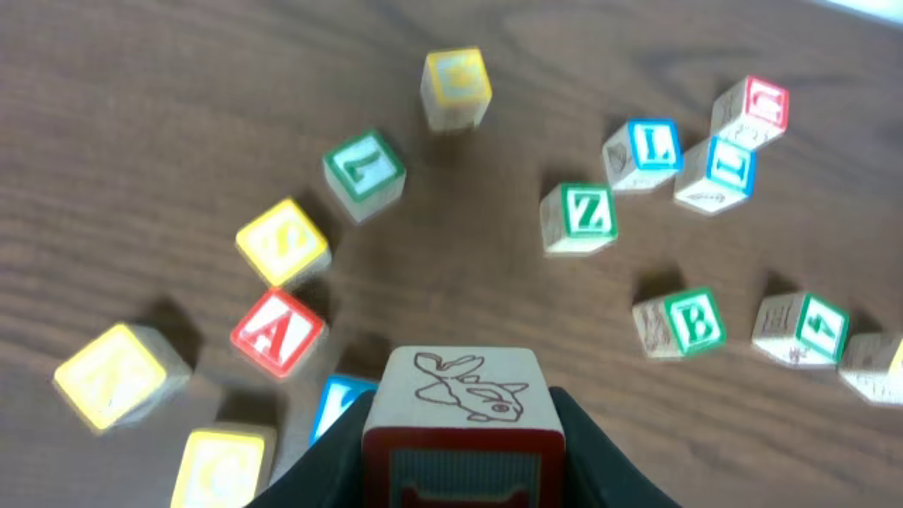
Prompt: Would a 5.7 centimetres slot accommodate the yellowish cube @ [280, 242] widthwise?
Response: yes

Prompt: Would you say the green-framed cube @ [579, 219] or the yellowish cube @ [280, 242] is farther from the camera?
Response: My answer is the green-framed cube.

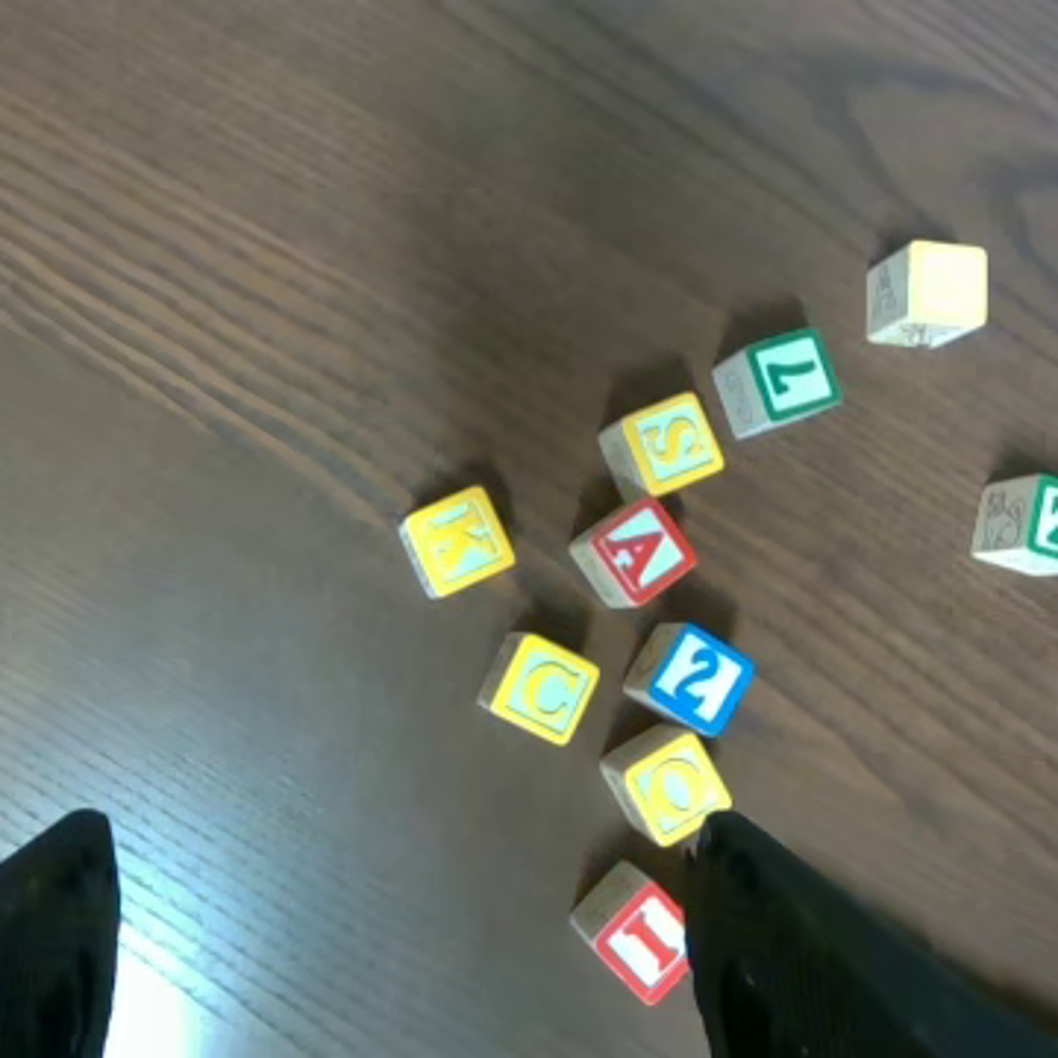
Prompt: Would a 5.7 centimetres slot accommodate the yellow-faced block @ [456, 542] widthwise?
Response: yes

